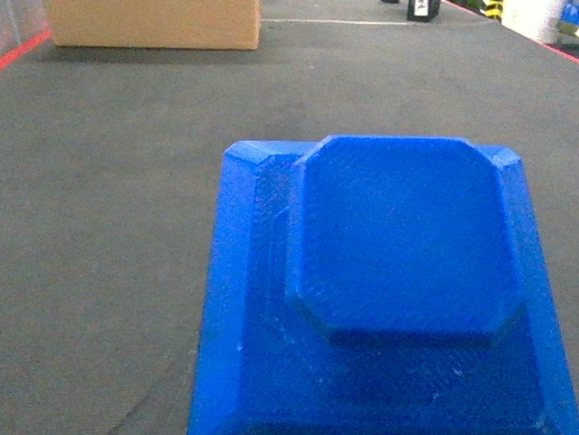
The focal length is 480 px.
Q1. distance from camera to the surface at x=72, y=199? [cm] Format: JSON
A1. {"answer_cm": 55.5}

Q2. depth of the surface at x=44, y=230
[cm] Format: JSON
A2. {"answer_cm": 50.3}

Q3. Camera-wise, the surface at x=110, y=376 or the surface at x=69, y=58, which is closer? Format: JSON
A3. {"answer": "surface at x=110, y=376"}

